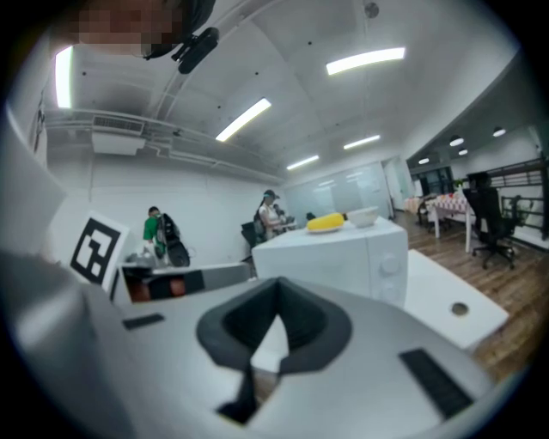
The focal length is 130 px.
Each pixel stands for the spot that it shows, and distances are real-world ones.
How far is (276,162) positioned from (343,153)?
282.5 cm

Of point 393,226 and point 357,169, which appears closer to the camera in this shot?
point 393,226

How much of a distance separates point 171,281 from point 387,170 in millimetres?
5878

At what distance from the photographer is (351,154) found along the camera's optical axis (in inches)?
169.03

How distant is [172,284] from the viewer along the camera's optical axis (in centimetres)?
8.5

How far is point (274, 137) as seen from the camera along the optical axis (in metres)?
3.876

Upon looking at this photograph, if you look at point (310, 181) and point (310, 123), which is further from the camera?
point (310, 181)

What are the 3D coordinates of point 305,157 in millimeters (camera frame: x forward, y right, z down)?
(4999, 1290, -2593)

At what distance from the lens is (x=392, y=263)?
0.226 meters

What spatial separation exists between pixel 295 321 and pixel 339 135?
5708mm

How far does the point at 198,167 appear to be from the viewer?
3035 millimetres

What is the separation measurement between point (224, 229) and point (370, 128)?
599.8cm

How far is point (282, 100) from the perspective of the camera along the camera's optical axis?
2.349 metres

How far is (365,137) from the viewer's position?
3576 mm

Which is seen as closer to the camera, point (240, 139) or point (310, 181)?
point (240, 139)

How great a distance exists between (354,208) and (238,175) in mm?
4404

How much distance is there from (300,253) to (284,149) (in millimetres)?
5365

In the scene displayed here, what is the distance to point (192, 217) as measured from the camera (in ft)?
8.950

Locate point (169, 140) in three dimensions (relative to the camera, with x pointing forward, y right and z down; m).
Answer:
(1.956, -2.148, -1.588)

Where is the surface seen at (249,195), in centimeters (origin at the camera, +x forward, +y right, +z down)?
(438.9, -86.6, -83.3)

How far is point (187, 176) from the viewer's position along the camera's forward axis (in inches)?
108.91

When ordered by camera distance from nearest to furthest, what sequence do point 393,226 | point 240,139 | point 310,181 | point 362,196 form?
point 393,226, point 240,139, point 362,196, point 310,181

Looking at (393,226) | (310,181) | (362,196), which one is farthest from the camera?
(310,181)
